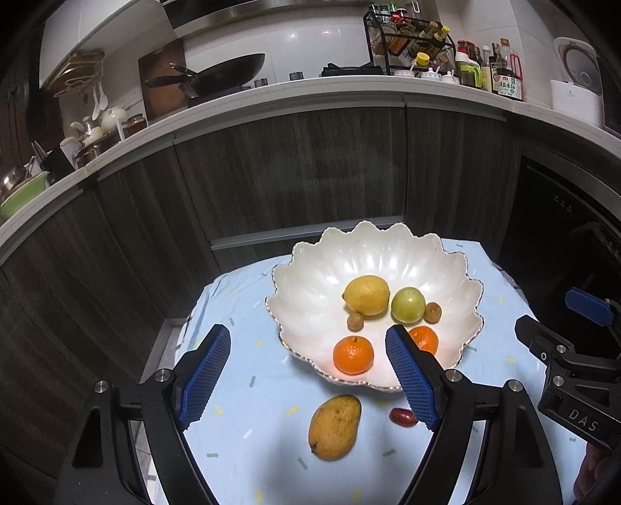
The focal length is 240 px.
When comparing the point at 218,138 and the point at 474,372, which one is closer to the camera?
the point at 474,372

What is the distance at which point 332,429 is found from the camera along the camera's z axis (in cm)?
18.8

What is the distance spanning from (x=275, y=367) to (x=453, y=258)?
29.7 centimetres

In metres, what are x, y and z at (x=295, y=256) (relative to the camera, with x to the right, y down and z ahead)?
(-0.017, -0.012, 0.367)

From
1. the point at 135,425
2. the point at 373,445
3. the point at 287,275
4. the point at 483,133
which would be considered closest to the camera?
the point at 373,445

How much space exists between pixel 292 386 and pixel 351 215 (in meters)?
0.495

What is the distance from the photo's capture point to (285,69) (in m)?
0.799

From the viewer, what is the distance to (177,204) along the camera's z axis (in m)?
0.603

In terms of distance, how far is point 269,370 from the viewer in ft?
0.925

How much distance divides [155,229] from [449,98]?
3.065ft

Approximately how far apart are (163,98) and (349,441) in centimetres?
135.8

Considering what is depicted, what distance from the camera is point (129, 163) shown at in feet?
1.666

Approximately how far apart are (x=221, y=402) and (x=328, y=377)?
0.496ft

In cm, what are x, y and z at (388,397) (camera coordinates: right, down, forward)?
(9.3, 15.3, 23.3)

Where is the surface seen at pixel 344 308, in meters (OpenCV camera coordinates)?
(0.054, 0.065, 0.345)

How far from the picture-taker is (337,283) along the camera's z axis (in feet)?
1.268

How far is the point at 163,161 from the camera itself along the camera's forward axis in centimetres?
52.0

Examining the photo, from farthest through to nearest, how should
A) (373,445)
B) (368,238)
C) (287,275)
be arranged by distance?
(368,238) → (287,275) → (373,445)

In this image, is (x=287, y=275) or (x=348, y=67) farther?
(x=348, y=67)

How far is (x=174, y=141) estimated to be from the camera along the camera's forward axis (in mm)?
493

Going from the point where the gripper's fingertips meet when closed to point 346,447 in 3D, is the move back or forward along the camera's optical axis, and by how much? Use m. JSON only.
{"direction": "forward", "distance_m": 0.045}

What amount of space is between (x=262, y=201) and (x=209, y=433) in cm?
54.4

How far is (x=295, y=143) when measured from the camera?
1.708 ft

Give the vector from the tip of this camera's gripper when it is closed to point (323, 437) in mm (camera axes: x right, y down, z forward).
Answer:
(15, 130, 52)

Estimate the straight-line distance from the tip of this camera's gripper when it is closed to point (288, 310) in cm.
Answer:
18.6

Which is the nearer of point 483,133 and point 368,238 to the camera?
point 368,238

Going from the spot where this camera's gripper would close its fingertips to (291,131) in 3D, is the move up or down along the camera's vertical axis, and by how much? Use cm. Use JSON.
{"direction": "up", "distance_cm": 34.7}
